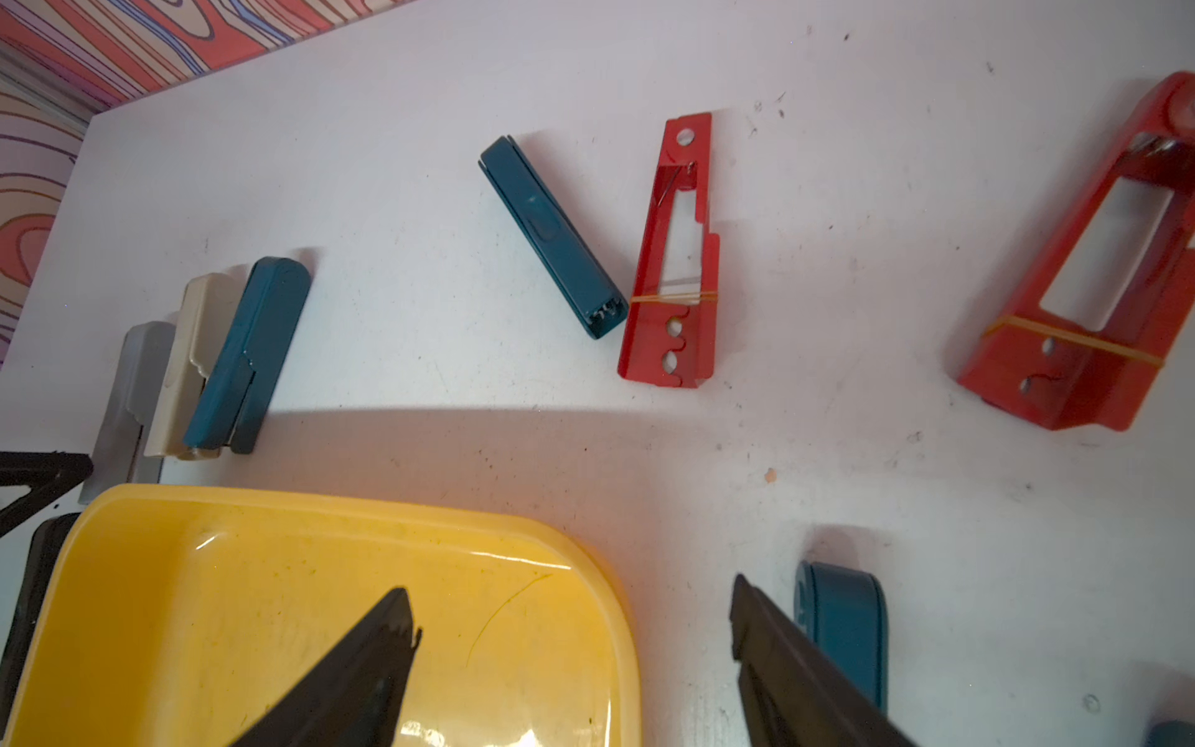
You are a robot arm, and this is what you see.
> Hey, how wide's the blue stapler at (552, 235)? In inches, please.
about 1.0 inches
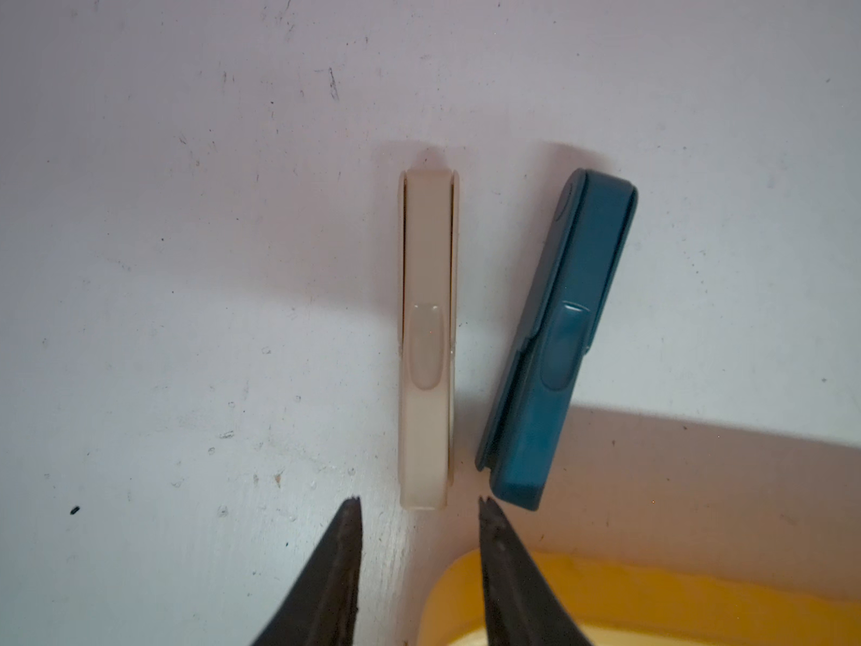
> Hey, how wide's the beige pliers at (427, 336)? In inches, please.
about 0.9 inches
